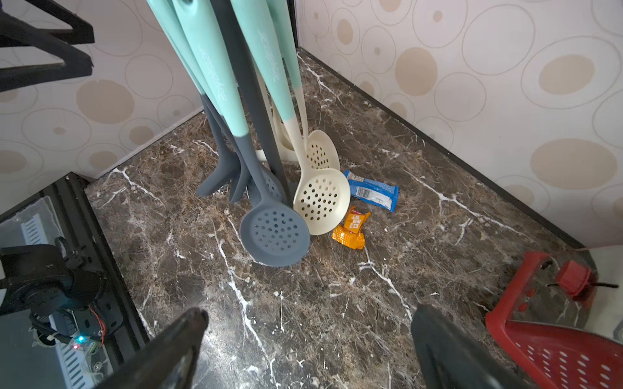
Question: Please estimate how far the blue packet at 372,192 lies ahead of the gripper tips along its pointing axis. (in inches)
Answer: approx. 14 inches

Question: Tell me how much farther the gripper must advance to line up with the orange packet at 351,229. (in inches)
Answer: approx. 12 inches

Question: In the photo, does the orange packet at 351,229 appear to the left of the hand? Write 1 for yes and 0 for no.
Answer: 0

Question: The blue packet at 372,192 — left of the gripper or not? Write 1 for yes and 0 for no.
Answer: 0

